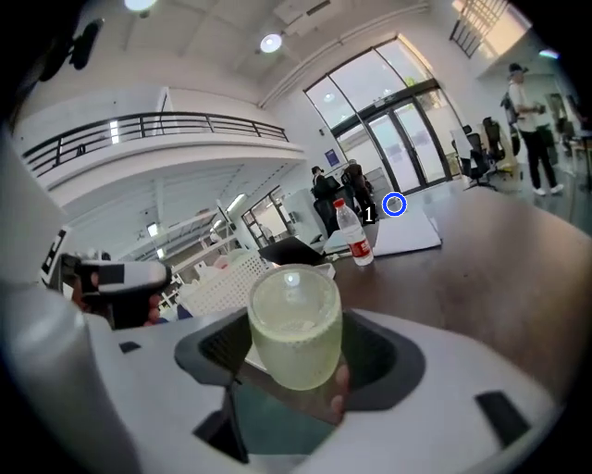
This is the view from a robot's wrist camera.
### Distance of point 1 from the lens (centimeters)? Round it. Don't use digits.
three hundred twenty-five centimetres

